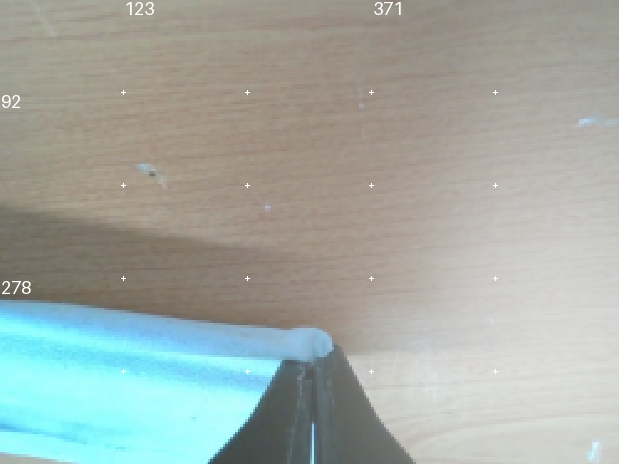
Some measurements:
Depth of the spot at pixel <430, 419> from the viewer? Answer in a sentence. The spot at pixel <430, 419> lies at roughly 0.105m from the camera.
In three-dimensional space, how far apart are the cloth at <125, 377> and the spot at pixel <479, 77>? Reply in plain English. Straight-line distance, the cloth at <125, 377> to the spot at pixel <479, 77>: 0.114m.
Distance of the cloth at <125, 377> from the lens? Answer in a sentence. The cloth at <125, 377> has a depth from the camera of 0.099m.
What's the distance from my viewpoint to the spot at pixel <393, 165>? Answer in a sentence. The distance from the camera to the spot at pixel <393, 165> is 0.089m.
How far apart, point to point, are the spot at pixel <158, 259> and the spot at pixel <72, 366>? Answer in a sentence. The actual distance between the spot at pixel <158, 259> and the spot at pixel <72, 366> is close to 0.037m.
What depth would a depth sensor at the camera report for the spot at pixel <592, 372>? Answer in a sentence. The spot at pixel <592, 372> has a depth from the camera of 0.099m.
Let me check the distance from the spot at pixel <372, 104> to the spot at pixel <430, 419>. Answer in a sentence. A string stretched from the spot at pixel <372, 104> to the spot at pixel <430, 419> would measure 0.086m.
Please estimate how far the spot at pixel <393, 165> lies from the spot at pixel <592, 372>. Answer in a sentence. The spot at pixel <393, 165> and the spot at pixel <592, 372> are 0.077m apart.
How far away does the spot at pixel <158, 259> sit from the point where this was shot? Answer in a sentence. Along the camera's viewing axis, the spot at pixel <158, 259> is 0.099m out.
